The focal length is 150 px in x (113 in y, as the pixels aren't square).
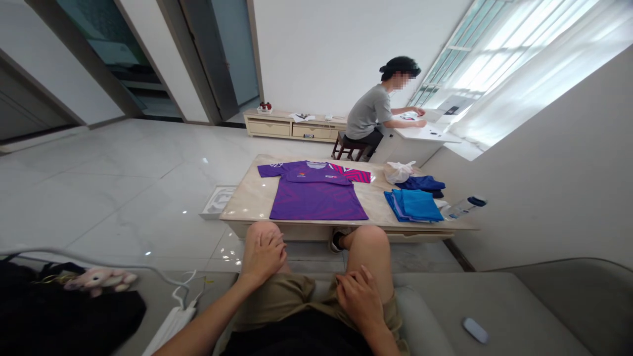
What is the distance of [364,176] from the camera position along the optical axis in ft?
3.594

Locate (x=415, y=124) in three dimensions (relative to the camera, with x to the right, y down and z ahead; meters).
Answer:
(0.887, -0.627, 1.343)

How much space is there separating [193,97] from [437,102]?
344.5 cm

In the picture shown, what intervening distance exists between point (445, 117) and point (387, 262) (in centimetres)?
259.0

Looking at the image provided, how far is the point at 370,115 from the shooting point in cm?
139.4

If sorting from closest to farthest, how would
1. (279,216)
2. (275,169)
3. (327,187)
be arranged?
1. (279,216)
2. (327,187)
3. (275,169)

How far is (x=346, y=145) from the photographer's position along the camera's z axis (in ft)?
5.663

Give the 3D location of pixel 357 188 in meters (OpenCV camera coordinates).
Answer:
(0.294, 0.084, 1.028)

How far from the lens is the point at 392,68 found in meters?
1.176

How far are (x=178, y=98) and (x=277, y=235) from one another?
3033 mm

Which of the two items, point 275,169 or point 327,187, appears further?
point 275,169

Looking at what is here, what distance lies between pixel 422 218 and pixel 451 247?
0.749m

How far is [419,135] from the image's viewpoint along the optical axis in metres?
1.301

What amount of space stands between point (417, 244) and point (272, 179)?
4.232ft

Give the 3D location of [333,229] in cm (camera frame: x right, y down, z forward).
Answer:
(12.3, 41.6, 95.5)

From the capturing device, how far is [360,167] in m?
1.198

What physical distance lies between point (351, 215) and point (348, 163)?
613 mm

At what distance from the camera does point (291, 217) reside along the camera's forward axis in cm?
75.0

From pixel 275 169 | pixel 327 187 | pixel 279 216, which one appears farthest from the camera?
pixel 275 169

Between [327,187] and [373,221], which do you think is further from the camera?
[327,187]

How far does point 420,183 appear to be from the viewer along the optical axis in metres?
1.017

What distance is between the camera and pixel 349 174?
3.590 feet
